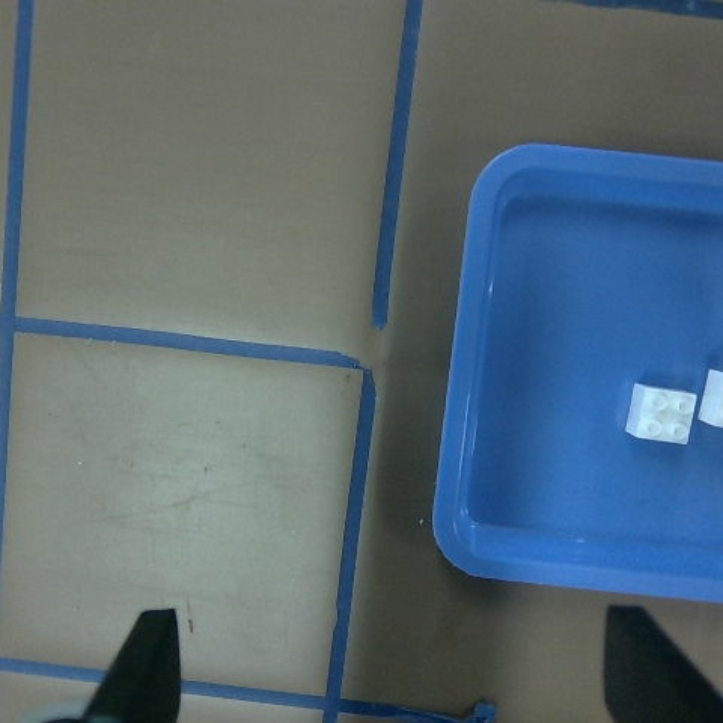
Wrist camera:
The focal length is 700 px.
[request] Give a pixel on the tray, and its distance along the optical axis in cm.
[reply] <466, 454>, 46 cm
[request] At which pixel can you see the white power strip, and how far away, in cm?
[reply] This photo doesn't show any white power strip.
